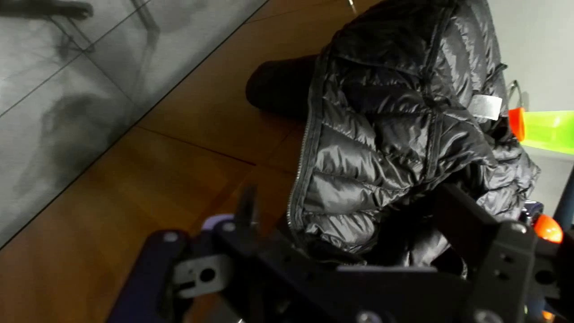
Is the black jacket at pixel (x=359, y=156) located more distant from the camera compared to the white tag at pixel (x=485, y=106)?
no
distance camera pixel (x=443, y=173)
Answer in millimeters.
about 349 mm
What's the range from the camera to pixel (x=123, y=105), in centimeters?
about 105.9 cm
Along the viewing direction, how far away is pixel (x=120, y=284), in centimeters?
about 47.2 cm
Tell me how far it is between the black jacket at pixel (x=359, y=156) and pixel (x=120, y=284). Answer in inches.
about 15.2 in
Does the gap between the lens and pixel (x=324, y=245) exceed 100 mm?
yes
